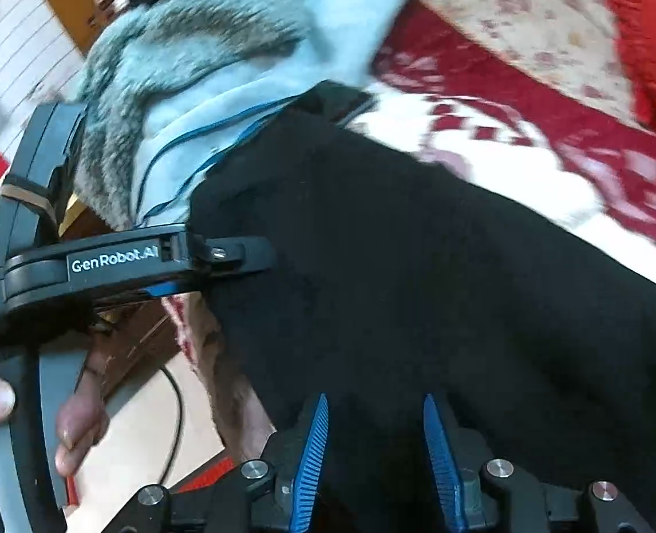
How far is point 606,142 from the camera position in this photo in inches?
7.26

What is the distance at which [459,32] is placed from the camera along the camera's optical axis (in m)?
0.34

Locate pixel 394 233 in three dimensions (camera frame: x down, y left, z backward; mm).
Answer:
(-15, -29, -154)

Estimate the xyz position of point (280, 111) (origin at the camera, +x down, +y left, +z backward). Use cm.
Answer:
(-15.5, 5.0, -32.7)

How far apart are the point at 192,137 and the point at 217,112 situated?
3.5 centimetres

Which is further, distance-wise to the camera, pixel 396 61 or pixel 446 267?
pixel 396 61

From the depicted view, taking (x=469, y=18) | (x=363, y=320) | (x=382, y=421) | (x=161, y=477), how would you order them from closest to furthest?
(x=382, y=421) → (x=363, y=320) → (x=469, y=18) → (x=161, y=477)

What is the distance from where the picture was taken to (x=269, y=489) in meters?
0.07

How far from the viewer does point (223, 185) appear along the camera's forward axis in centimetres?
22.8

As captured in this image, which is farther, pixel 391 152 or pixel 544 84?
pixel 544 84

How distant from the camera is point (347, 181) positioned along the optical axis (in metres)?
0.18

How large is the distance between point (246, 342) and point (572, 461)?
145 millimetres

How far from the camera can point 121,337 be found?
2.206ft

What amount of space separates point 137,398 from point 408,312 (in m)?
0.89

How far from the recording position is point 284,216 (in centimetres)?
19.3

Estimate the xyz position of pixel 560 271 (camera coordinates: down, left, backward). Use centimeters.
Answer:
(-0.1, -8.6, -11.1)

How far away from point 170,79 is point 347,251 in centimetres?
27.8

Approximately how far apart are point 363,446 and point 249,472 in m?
0.06

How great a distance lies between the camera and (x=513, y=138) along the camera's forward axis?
216mm

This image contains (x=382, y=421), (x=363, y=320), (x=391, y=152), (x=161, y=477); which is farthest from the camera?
(x=161, y=477)

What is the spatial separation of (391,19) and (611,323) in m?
0.39

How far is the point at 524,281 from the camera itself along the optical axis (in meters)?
0.11

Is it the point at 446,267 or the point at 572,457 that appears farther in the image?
the point at 446,267
